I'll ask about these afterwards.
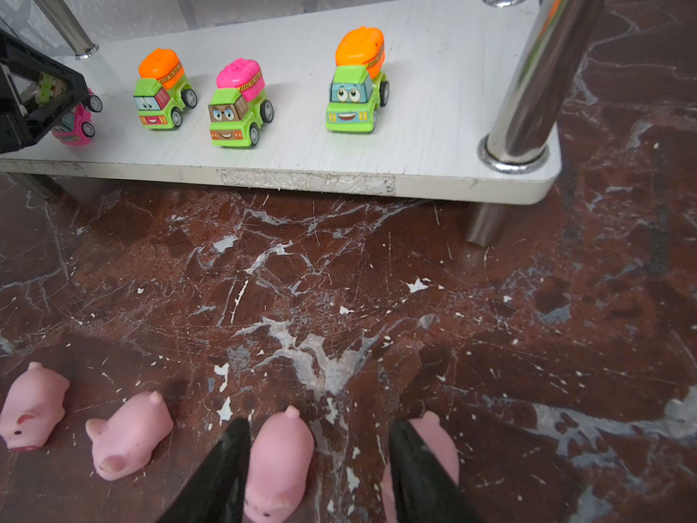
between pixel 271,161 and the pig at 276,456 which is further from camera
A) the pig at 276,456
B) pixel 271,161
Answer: B)
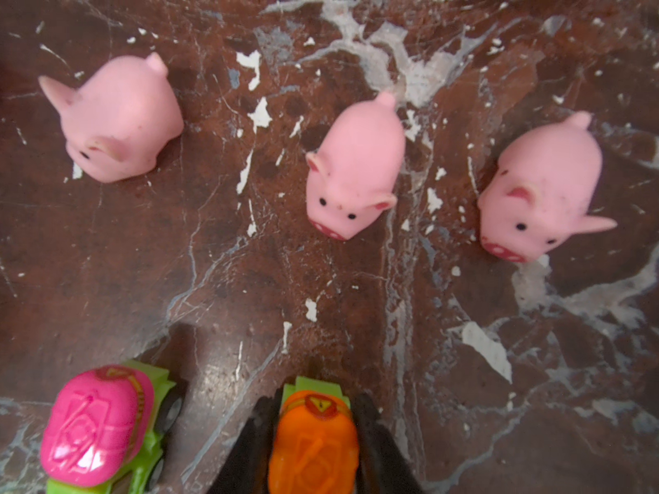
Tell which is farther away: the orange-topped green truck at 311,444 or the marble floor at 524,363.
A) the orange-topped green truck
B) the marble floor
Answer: B)
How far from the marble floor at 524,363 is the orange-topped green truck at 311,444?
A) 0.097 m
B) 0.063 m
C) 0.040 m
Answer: A)
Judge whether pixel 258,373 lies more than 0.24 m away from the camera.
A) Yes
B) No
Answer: B)
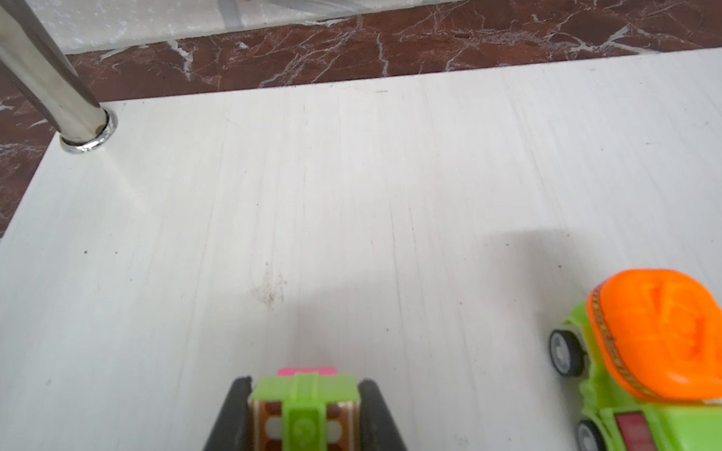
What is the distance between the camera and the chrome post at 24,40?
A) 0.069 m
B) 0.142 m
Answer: B)
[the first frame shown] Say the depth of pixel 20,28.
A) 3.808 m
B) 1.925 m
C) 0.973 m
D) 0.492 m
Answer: D)
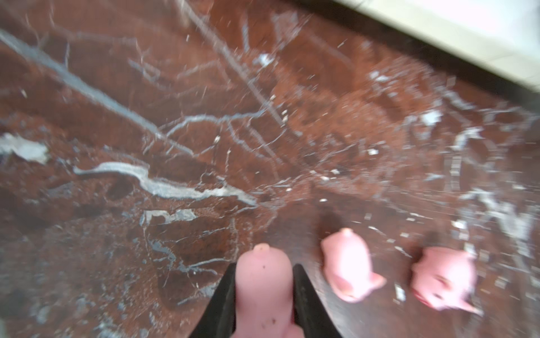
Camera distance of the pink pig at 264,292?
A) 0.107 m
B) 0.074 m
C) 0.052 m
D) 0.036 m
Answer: B)
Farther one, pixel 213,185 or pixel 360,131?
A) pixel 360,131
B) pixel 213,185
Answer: A)
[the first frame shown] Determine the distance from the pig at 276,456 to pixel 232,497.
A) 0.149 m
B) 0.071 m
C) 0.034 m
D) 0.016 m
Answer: B)
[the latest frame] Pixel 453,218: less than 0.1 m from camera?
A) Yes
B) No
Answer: B)
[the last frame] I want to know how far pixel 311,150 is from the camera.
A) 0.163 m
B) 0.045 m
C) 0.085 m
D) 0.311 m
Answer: A)
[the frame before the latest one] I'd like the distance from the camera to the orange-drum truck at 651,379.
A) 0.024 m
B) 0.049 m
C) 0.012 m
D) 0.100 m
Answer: D)
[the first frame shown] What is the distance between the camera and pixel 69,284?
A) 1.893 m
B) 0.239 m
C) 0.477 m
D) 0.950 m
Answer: B)
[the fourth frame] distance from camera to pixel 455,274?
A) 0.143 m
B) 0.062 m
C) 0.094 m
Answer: A)
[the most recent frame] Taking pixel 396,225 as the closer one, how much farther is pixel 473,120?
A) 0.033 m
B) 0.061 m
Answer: A)
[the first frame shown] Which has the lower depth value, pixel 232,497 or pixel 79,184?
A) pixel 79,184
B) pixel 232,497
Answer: B)
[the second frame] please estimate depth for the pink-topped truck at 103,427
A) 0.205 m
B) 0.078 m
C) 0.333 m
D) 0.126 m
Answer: B)
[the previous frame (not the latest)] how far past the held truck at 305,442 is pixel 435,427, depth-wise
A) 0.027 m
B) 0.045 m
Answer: B)
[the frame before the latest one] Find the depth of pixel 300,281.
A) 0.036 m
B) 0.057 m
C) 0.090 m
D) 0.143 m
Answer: D)
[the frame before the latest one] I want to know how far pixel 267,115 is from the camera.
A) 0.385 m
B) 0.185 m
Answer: B)
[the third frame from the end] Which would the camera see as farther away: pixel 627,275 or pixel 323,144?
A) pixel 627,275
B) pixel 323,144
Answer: A)
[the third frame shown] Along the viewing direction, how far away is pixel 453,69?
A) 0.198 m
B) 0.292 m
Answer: B)
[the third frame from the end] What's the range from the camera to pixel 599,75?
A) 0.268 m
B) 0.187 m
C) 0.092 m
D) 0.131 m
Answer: D)
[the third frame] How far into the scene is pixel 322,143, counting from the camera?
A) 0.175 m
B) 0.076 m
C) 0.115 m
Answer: A)
